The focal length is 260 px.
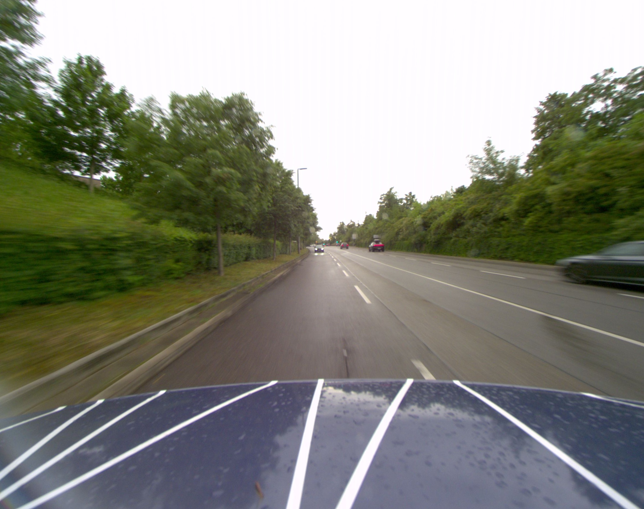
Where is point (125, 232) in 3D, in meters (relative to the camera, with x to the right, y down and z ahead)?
(-4.24, -0.48, 5.67)

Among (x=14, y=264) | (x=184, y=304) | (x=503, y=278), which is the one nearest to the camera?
(x=14, y=264)

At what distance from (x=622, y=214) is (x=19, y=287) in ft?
65.7

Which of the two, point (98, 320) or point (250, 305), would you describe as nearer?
point (98, 320)

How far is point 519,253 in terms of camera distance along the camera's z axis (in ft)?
50.8

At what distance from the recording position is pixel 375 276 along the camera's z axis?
13433mm

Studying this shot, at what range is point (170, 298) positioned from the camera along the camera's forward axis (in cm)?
640

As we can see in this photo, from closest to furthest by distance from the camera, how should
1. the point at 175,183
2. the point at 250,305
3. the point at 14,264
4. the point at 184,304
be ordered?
the point at 14,264
the point at 184,304
the point at 175,183
the point at 250,305

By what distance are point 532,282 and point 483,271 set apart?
416cm

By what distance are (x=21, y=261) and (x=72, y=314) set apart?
117cm

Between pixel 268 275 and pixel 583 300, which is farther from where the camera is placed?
pixel 268 275

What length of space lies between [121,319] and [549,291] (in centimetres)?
1127

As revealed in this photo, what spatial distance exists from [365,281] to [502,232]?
12.3 metres

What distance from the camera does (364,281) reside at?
39.1ft

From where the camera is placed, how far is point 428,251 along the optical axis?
28908 millimetres

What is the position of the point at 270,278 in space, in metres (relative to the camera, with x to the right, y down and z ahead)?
(-2.34, 1.07, 12.16)

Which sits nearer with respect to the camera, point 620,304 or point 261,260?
point 620,304

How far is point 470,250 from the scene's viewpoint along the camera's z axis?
819 inches

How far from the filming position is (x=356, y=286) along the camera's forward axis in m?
10.5

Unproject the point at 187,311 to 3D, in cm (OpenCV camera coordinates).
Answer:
(-278, 118, 548)

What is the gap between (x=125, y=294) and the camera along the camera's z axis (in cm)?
555

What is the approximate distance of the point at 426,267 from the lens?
53.9 feet

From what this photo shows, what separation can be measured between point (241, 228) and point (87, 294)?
23.0 metres
